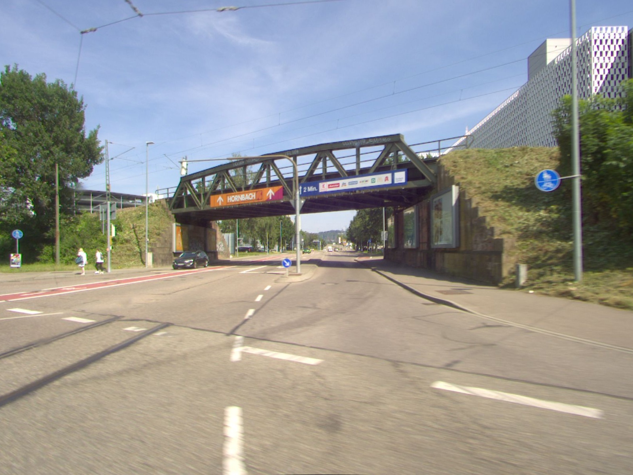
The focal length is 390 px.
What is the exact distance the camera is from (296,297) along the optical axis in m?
12.2

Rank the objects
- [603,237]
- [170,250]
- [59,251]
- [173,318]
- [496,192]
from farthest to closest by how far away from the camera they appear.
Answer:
[170,250] > [59,251] > [496,192] > [603,237] > [173,318]

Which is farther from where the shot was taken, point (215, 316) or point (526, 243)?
point (526, 243)

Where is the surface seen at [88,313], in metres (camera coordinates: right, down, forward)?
(-5.43, 1.74, 9.27)

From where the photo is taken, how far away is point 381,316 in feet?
28.9

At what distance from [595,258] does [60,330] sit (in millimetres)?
14245

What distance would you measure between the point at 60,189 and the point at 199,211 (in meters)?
12.3

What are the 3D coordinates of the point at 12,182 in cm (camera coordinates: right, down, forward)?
(-2586, -449, 3338)

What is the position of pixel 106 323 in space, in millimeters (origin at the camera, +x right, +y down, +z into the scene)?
(-4383, 1726, 8119)

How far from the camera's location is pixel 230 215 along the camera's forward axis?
44.0 meters

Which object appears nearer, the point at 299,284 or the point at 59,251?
the point at 299,284

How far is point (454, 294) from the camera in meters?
12.3

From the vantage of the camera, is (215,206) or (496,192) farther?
(215,206)

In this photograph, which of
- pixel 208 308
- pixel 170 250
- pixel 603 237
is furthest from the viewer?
pixel 170 250

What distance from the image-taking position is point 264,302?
11.1m

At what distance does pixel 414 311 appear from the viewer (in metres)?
9.61

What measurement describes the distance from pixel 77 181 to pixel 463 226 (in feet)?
138

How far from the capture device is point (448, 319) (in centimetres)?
846

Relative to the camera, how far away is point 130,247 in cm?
3485

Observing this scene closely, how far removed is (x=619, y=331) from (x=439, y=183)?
1497 centimetres

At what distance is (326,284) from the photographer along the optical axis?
1690 cm

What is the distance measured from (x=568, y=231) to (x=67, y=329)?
14688mm

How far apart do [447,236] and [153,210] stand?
31186 millimetres
